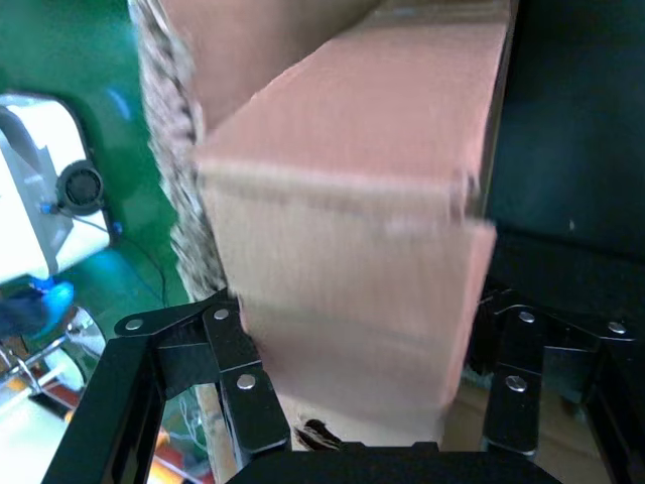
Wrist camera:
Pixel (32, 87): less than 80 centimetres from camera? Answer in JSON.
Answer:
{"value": false}
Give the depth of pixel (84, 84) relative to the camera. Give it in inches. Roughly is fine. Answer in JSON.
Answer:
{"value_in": 64}
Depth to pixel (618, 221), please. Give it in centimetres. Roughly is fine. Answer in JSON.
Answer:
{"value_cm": 30}
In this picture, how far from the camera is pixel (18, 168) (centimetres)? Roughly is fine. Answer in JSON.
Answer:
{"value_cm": 154}
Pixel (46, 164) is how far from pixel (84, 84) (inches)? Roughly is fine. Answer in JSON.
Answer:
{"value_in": 13}
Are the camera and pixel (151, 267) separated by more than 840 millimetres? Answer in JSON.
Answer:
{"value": true}
